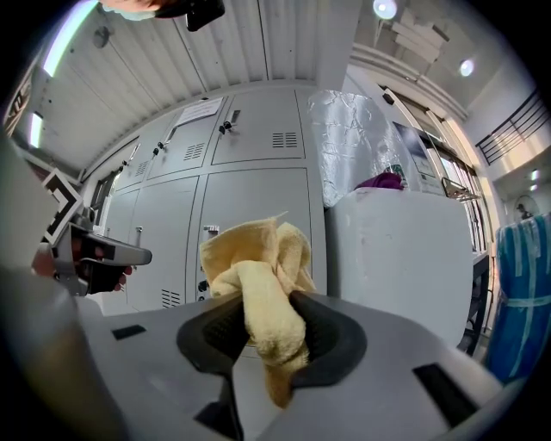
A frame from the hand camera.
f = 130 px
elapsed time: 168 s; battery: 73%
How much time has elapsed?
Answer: The elapsed time is 168 s.
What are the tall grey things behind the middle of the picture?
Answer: Metal lockers or cabinets
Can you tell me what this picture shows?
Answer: A gripper holds a pale yellow cloth in front of grey metal lockers, with a white box-like object and shiny foil-like material to the right.
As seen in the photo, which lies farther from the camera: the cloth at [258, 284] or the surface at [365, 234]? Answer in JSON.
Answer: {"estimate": "surface at [365, 234]"}
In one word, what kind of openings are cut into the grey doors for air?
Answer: Slats
